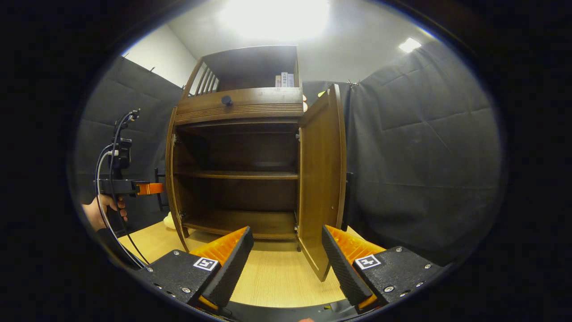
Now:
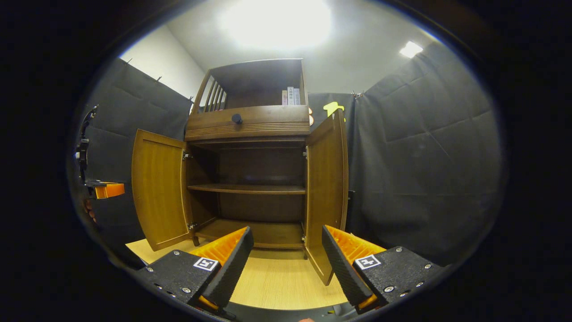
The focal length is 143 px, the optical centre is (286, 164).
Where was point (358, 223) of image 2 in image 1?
[352, 214]
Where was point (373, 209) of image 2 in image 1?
[368, 199]
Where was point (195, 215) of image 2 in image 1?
[183, 204]
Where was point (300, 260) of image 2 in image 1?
[293, 252]
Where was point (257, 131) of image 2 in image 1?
[248, 112]
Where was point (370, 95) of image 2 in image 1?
[366, 85]
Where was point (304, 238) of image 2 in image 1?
[296, 227]
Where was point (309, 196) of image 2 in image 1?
[301, 182]
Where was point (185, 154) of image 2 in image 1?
[173, 140]
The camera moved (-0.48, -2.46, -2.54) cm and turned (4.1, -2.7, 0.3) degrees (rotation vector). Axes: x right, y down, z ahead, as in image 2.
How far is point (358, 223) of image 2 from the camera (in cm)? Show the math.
Same point in image 1: (352, 214)
Lens distortion: too large to triangulate
Estimated depth ≈ 77.1 cm
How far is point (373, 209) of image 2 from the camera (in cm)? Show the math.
Same point in image 1: (368, 199)
Lens distortion: too large to triangulate
Estimated depth ≈ 68.1 cm
